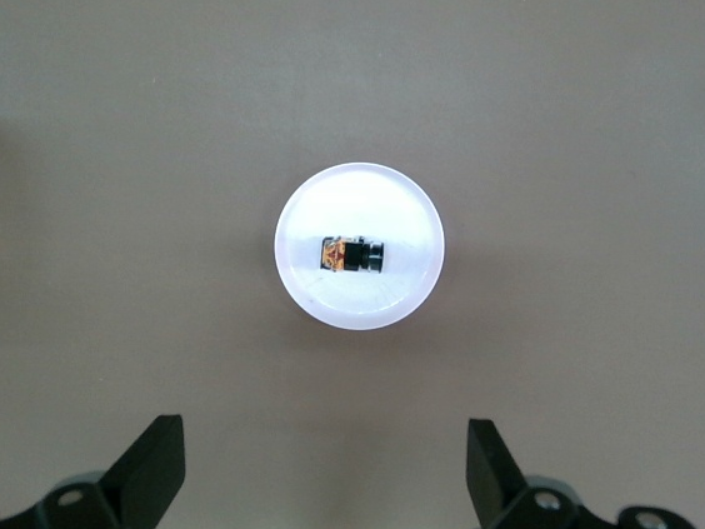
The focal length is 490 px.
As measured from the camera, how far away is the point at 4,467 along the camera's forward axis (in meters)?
0.603

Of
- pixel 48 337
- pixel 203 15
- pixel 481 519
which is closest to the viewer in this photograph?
pixel 481 519

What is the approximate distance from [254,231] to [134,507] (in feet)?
1.443

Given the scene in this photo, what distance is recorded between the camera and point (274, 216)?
0.542 meters

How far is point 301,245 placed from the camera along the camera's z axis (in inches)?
21.46

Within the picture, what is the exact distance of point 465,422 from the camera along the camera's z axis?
1.927 feet

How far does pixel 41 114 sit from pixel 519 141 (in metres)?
0.518

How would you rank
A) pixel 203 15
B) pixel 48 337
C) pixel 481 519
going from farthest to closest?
pixel 48 337 > pixel 203 15 > pixel 481 519

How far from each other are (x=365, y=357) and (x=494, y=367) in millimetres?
154

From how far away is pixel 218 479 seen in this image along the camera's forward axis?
604 mm

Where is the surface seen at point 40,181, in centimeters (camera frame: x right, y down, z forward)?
(-34.4, -9.1, 53.4)

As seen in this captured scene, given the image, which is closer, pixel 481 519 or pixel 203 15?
pixel 481 519

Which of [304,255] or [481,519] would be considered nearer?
[481,519]

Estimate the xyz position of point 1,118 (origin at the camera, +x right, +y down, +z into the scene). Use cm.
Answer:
(-37.8, -15.8, 52.1)

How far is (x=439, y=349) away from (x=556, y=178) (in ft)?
0.774

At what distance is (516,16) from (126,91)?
1.383 ft

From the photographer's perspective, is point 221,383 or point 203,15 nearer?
point 203,15

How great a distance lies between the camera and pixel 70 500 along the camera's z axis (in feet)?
0.351

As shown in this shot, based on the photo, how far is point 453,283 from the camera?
1.820ft

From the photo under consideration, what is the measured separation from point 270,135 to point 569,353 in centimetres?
42.7

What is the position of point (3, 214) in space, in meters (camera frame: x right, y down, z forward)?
(-0.390, -0.056, 0.541)

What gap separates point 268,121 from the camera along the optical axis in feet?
1.709

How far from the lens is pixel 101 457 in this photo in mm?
599
